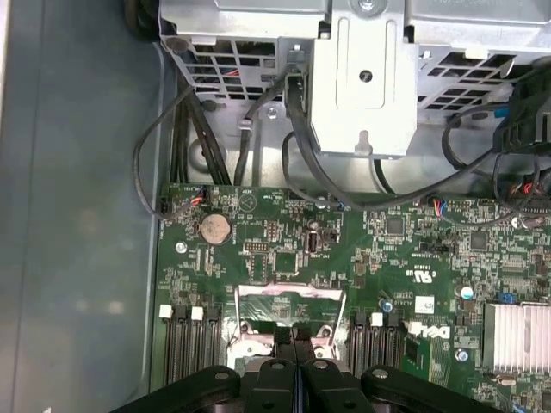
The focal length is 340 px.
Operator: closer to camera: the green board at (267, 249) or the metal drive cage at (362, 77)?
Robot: the metal drive cage
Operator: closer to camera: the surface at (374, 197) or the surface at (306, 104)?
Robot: the surface at (306, 104)
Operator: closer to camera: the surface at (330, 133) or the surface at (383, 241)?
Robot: the surface at (330, 133)
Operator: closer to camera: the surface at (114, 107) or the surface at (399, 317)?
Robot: the surface at (114, 107)
